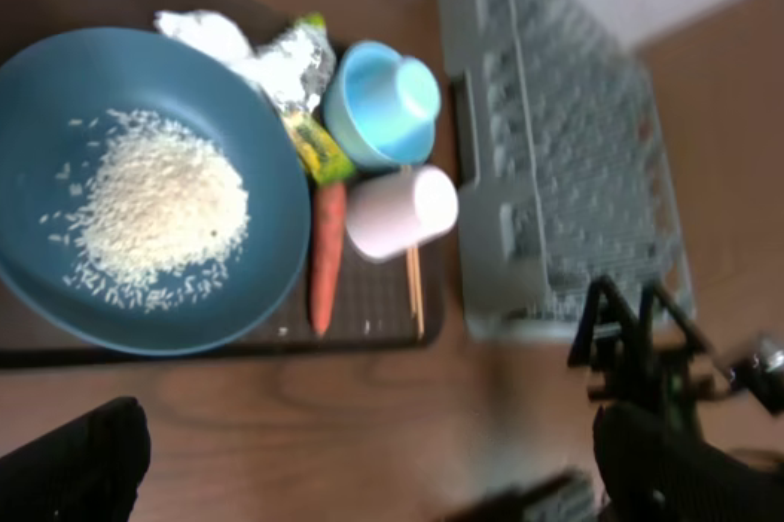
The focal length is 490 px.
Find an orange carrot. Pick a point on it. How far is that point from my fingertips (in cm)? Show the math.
Where the fingertips would meet: pixel (366, 426), depth ≈ 9.5 cm
Orange carrot: pixel (329, 195), depth ≈ 40.8 cm
Forward = object depth - fingertip depth = 40.8 - 9.5 = 31.3 cm
Right of the fingertips ≈ -3.4 cm
Down from the fingertips ≈ -8.4 cm
Distance = √(forward² + right² + down²) = √(31.3² + (-3.4)² + (-8.4)²) = 32.6 cm
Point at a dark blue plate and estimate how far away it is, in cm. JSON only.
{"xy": [91, 70], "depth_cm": 29.9}
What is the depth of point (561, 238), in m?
0.579
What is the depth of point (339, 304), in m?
0.424
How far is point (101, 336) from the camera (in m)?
0.256
